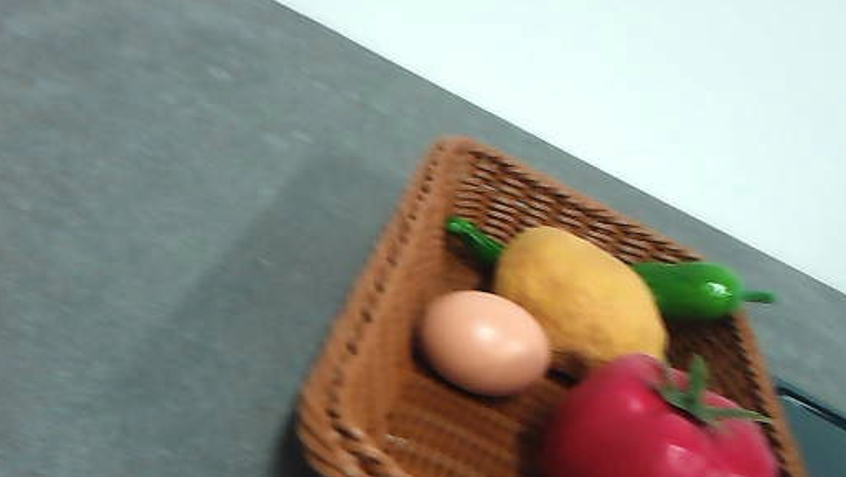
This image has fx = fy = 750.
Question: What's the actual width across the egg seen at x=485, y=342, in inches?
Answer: I'd say 1.7 inches.

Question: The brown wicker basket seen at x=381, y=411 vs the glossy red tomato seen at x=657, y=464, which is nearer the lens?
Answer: Closer: the glossy red tomato

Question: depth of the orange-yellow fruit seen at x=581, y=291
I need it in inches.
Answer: I'd estimate 13.6 inches.

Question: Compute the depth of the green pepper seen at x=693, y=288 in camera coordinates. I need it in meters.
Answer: The green pepper seen at x=693, y=288 sits about 0.397 meters away.

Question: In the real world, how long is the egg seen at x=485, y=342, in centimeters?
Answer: I make the egg seen at x=485, y=342 about 6.1 centimeters.

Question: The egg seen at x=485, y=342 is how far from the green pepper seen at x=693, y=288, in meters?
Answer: Around 0.147 meters.

